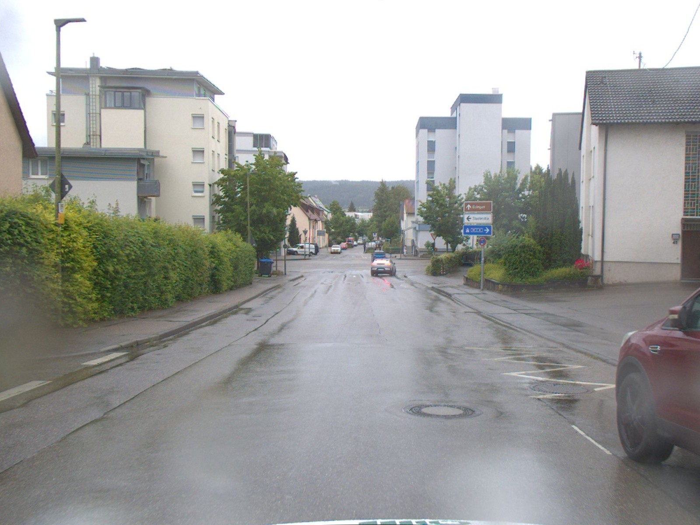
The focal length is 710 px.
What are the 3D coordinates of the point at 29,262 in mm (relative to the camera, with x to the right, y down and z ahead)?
(-6054, -1, 13611)

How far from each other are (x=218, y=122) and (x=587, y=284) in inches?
1696

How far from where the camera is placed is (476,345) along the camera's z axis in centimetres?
1369

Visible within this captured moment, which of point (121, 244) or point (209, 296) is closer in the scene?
point (121, 244)

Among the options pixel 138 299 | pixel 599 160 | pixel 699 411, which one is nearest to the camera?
pixel 699 411

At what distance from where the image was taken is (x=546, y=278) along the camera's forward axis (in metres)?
31.0

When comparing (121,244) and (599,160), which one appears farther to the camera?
(599,160)

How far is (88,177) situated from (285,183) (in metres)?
15.3

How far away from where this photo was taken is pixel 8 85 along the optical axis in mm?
20964

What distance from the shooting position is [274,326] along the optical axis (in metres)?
17.2

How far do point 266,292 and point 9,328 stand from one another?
820 inches

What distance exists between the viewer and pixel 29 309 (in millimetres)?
13719

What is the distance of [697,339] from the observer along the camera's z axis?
4.79 meters

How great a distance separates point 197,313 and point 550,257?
18803 mm

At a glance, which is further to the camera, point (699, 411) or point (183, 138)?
point (183, 138)

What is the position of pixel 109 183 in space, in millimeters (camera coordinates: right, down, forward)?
(-17690, -5517, 52616)

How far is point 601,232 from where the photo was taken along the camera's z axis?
31155 millimetres

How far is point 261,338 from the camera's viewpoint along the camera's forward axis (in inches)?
572

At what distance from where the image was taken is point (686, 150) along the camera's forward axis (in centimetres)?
3005

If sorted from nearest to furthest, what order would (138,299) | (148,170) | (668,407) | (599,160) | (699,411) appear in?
(699,411)
(668,407)
(138,299)
(599,160)
(148,170)

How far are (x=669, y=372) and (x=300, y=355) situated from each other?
7482 mm

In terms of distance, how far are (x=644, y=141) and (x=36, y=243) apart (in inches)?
1006

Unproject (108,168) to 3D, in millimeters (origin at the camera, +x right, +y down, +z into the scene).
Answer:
(-17714, -6582, 52578)
